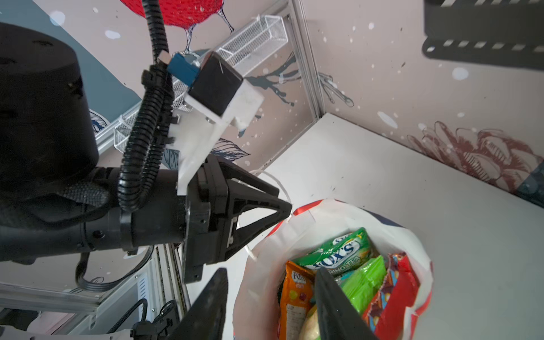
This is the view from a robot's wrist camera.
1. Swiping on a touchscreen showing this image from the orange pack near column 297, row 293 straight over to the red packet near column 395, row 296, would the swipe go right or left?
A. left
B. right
B
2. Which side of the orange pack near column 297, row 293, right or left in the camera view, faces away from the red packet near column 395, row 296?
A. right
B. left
B
